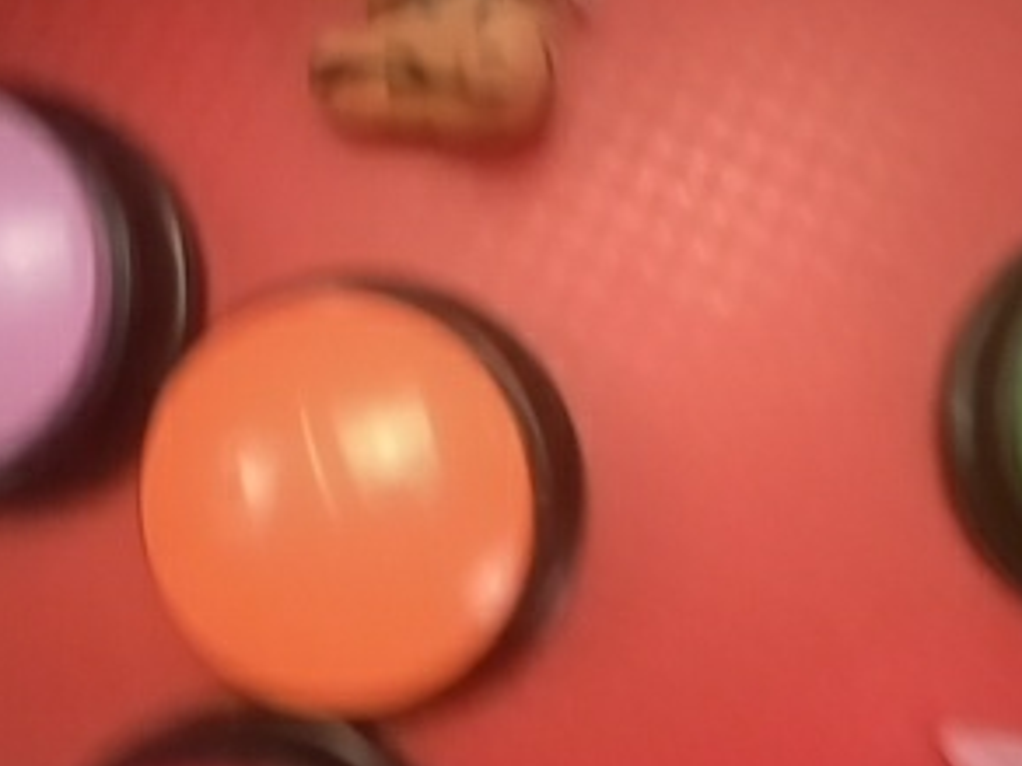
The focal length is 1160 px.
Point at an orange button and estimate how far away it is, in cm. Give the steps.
Pixel: (341, 512)
Endpoints: (339, 288), (339, 711)
Apparent span = 711 - 288 = 423 px
Actual span ≈ 7.7 cm
Depth = focal length · actual span / apparent span = 1160 · 7.7 / 423 = 21.1 cm
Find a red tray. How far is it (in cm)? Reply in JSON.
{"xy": [862, 61], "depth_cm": 23.8}
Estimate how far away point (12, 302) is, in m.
0.21
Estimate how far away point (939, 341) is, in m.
0.24
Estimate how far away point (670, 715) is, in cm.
23.5
